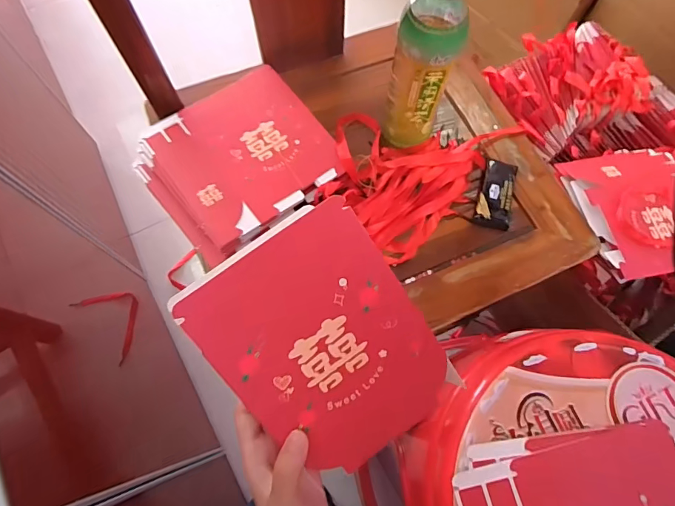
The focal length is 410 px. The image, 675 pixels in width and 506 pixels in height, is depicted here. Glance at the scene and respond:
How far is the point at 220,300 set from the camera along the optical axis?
258 mm

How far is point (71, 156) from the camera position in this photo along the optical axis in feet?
2.752

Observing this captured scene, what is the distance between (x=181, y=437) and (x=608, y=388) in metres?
0.884

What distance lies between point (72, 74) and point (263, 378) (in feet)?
4.065

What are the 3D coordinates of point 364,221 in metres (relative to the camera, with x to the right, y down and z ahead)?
(0.030, -0.035, 0.462)

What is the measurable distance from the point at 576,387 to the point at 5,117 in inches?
36.11

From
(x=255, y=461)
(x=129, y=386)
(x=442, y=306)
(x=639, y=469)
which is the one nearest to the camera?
(x=255, y=461)

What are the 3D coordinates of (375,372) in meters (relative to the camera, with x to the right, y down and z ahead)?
(0.027, 0.083, 0.288)

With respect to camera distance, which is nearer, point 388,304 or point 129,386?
point 388,304

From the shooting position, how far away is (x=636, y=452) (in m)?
0.339

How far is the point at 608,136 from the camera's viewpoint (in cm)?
65.9

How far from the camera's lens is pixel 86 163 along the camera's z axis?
0.876 metres

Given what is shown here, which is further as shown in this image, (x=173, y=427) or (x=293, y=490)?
(x=173, y=427)

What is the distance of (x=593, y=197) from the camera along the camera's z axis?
54.2cm

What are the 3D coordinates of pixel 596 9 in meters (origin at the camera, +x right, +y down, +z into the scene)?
(0.527, -0.496, 0.838)

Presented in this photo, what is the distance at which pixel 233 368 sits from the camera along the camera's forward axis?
267 millimetres

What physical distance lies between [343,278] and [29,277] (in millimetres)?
774

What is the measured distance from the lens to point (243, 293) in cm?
26.2

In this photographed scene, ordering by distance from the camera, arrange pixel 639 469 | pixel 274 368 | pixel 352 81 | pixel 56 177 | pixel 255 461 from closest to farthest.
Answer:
pixel 274 368, pixel 255 461, pixel 639 469, pixel 352 81, pixel 56 177

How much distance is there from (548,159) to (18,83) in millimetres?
907

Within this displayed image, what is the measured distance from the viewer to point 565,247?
47.5 cm

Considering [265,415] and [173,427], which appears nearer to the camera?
[265,415]

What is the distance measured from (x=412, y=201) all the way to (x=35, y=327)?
0.770 metres
